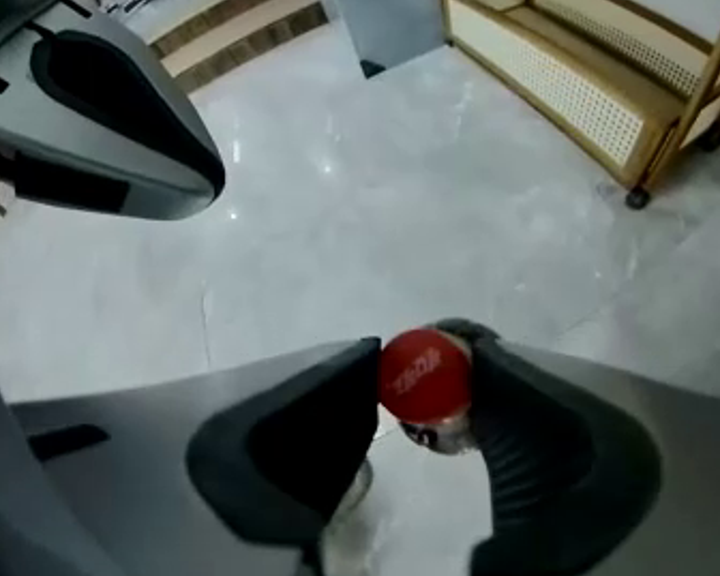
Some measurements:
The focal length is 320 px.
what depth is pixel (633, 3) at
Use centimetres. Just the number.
34.4
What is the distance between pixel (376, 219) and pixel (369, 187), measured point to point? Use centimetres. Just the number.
8.2
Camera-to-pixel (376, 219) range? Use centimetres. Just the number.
61.2
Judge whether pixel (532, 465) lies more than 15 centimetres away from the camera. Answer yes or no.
No.
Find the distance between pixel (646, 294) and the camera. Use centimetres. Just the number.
38.9
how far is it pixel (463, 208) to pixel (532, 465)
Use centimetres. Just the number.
53.1
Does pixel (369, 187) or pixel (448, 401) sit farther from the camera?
pixel (369, 187)
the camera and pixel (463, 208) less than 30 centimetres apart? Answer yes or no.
No.
